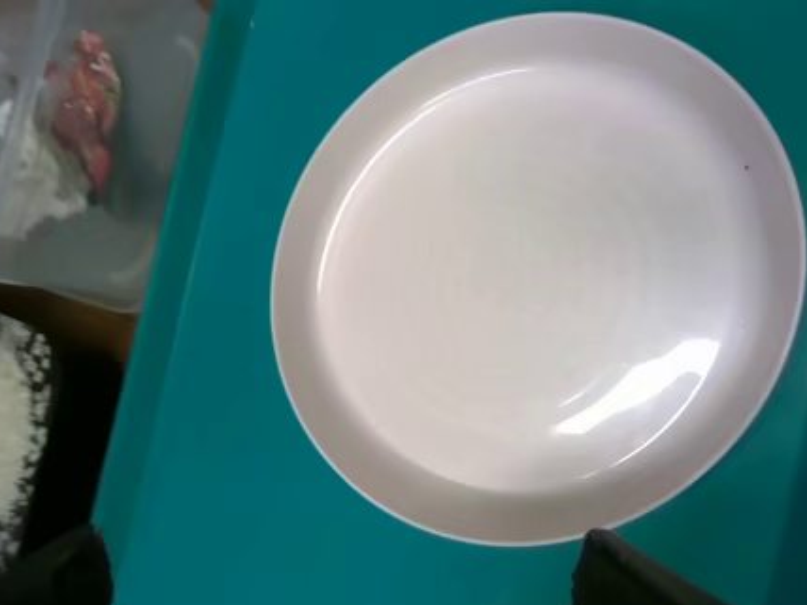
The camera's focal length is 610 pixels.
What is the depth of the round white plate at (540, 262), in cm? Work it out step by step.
Real size ≈ 18.5 cm
Edges: (274, 278), (804, 278)
Size in the image = 804 - 274 = 530 px
Depth = focal length × real size / size in the image = 610 × 18.5 / 530 = 21.3 cm
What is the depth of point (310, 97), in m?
0.300
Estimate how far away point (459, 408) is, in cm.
23.1
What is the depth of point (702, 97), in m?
0.194
